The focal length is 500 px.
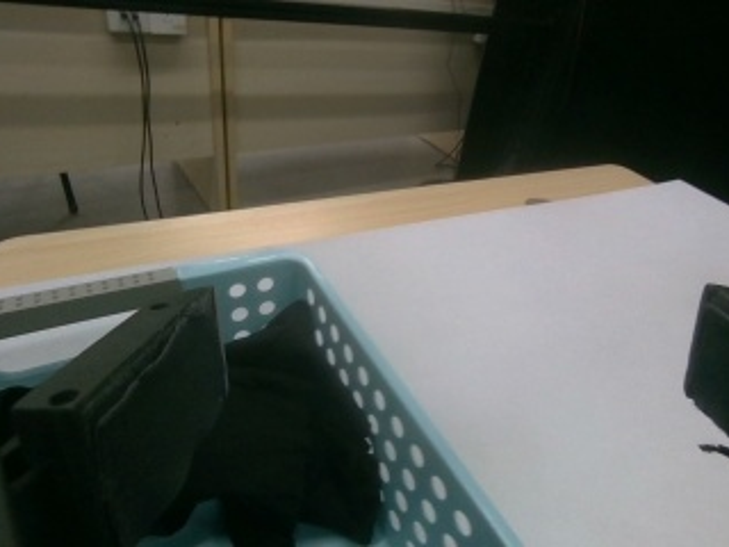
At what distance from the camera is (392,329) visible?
0.356 meters

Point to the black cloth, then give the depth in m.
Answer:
(297,445), 0.222 m

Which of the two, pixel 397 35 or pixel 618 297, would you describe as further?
pixel 397 35

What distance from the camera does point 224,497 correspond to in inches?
8.16

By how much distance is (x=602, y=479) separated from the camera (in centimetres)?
27.2

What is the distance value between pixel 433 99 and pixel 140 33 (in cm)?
97.3

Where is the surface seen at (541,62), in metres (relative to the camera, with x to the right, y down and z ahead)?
(0.538, -0.641, 1.460)

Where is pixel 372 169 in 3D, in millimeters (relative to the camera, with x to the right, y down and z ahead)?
(38, -436, 2087)

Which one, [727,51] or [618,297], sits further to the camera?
[727,51]

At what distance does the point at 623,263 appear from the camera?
0.471 meters

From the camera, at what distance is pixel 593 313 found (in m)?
0.399

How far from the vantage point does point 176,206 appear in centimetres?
168.8

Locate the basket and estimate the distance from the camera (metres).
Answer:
[397,399], 0.197 metres

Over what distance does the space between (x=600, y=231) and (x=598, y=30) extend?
113.4 cm

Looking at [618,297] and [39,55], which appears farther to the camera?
[39,55]

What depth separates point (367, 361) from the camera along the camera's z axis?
0.702 feet

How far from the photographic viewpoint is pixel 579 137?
1.462 metres

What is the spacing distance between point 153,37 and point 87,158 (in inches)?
13.98

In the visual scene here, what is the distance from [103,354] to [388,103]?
5.695ft
